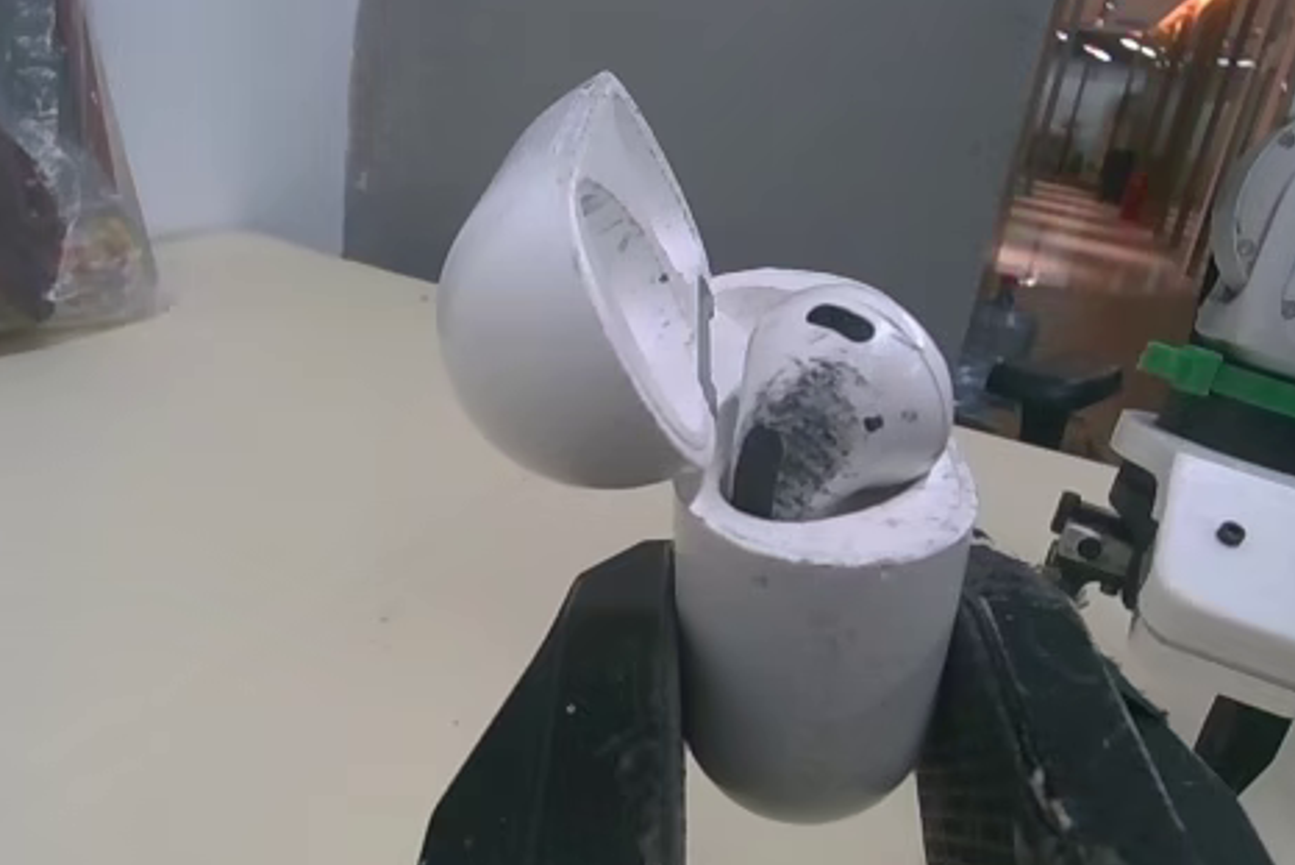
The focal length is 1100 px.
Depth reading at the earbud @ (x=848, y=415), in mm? 71 millimeters
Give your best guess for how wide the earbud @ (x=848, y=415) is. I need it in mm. 14 millimeters
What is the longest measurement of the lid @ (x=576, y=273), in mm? 27 millimeters
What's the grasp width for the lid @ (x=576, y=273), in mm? 18 millimeters
